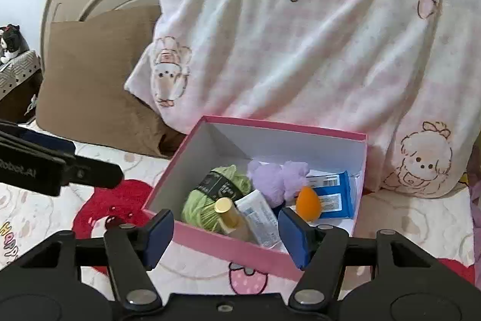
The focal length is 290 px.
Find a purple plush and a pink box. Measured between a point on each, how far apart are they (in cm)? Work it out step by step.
Purple plush: pixel (280, 183), depth ≈ 42.8 cm
Pink box: pixel (219, 140), depth ≈ 53.0 cm
Offset across the image ≈ 11.7 cm
Depth offset = 53.0 - 42.8 = 10.2 cm
Distance = √(offset across the image² + depth offset²) = √(11.7² + 10.2²) = 15.5 cm
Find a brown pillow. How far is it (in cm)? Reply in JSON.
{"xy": [83, 100], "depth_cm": 68.3}
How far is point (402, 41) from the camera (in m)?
0.305
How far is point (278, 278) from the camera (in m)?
0.374
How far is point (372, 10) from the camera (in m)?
0.315
